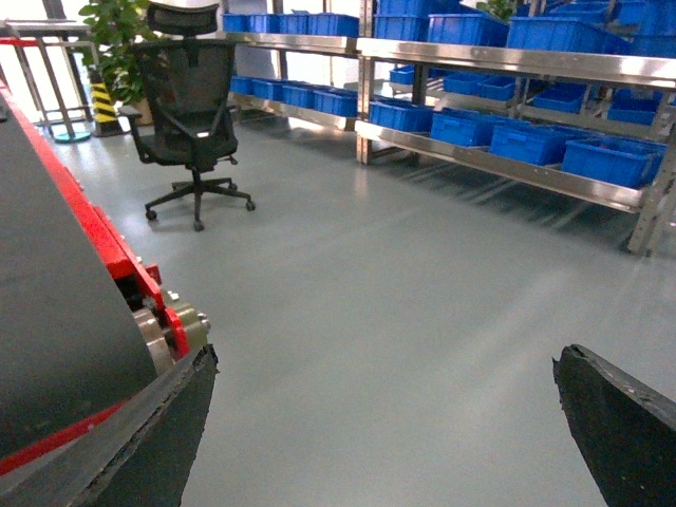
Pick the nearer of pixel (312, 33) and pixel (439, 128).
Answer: pixel (439, 128)
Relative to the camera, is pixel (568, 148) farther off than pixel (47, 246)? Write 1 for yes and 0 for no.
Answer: 1
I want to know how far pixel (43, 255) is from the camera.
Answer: roughly 1.9 feet
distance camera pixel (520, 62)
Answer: roughly 7.0 feet
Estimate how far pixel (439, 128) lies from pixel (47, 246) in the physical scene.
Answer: roughly 8.1 feet
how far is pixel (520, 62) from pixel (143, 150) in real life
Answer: roughly 6.6 feet
